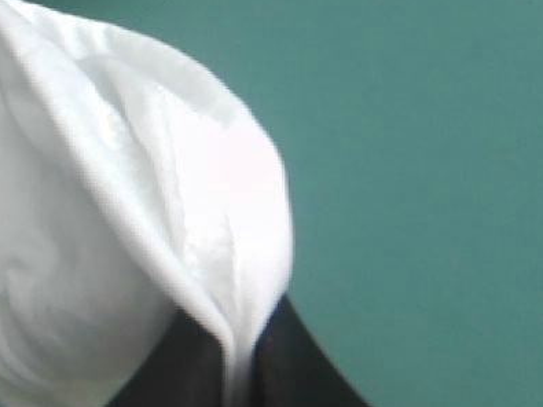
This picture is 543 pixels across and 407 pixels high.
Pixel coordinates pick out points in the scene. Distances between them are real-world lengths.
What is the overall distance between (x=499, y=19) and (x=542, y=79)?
3.9 centimetres

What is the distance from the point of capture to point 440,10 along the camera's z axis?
369 millimetres

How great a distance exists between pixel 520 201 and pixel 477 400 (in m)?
0.101

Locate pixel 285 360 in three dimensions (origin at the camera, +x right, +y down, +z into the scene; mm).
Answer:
(2, 21, 92)

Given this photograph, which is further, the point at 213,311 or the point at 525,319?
the point at 525,319

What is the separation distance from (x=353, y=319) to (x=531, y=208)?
112mm

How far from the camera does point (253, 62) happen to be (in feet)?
1.122

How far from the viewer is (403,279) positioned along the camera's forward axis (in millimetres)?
341

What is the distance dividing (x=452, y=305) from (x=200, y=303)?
26.0 cm

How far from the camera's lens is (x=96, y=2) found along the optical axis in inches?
12.97

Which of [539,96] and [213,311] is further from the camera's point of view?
[539,96]

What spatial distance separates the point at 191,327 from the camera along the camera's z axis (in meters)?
0.100

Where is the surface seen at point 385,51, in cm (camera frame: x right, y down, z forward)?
(6.0, -8.0, 35.9)

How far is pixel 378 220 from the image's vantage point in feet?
1.124

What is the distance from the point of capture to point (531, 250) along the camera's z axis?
1.173 feet

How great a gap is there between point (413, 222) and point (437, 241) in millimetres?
15

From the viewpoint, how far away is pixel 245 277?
11.4cm

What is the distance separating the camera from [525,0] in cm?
38.1

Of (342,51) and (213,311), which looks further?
(342,51)

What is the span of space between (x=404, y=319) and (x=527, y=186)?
0.098 metres

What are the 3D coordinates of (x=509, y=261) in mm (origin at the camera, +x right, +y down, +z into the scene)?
(119, 29, 354)
